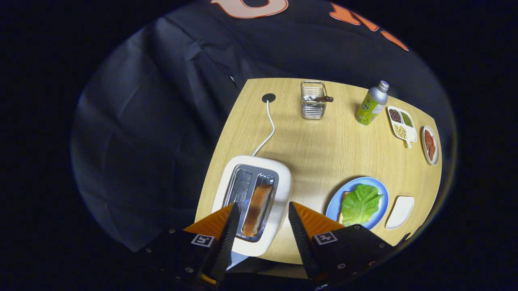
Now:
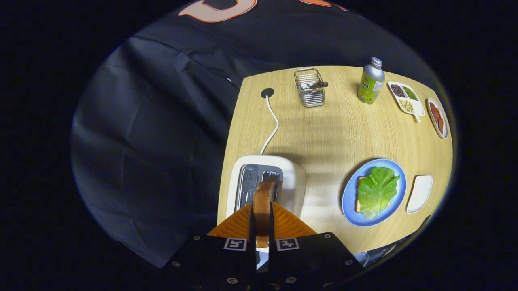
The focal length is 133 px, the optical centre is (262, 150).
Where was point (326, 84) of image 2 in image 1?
[331, 99]
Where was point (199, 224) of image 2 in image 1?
[175, 218]
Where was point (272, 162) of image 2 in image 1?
[269, 165]
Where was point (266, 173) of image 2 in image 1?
[260, 176]
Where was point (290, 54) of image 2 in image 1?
[300, 64]
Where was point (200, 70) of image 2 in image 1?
[207, 63]
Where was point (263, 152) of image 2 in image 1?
[255, 156]
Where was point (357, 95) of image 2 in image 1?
[355, 114]
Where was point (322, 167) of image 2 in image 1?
[310, 177]
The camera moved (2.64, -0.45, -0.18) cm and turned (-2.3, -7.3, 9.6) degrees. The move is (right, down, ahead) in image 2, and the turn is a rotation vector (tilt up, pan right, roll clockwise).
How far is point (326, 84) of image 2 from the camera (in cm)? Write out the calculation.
Match in image 1: (331, 99)
Lens distortion: too large to triangulate
Depth by eye ≈ 21.9 cm
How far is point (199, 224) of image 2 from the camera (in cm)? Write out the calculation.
Match in image 1: (175, 218)
Lens distortion: too large to triangulate
Depth by eye ≈ 62.7 cm
